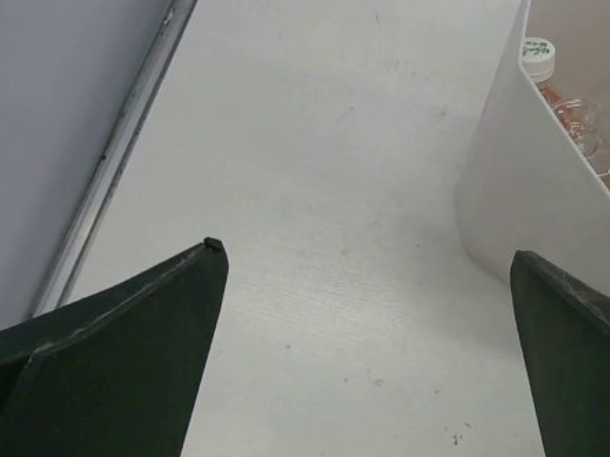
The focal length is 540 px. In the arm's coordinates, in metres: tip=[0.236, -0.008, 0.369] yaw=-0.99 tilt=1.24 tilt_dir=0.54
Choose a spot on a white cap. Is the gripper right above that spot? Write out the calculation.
White cap: pixel (539, 52)
Going straight down, the gripper lands at: (338, 352)
Offset right in the image ≈ 0.113 m
Offset up in the image ≈ 0.167 m
Image right, in the arm's axes = (cos(yaw), sin(yaw)) = (cos(-0.99), sin(-0.99)) = (0.549, -0.836)
Image up, in the arm's axes = (-sin(yaw), cos(yaw)) = (0.836, 0.549)
Move = offset right × image right + offset up × image up = 0.113 × (0.549, -0.836) + 0.167 × (0.836, 0.549) = (0.202, -0.003) m
Goal = tip + move = (0.236, -0.008) + (0.202, -0.003) = (0.438, -0.011) m
Distance to move = √(0.202² + (-0.003)²) = 0.202 m
Lined up (within 0.02 m)? 0.202 ≥ 0.02, so no
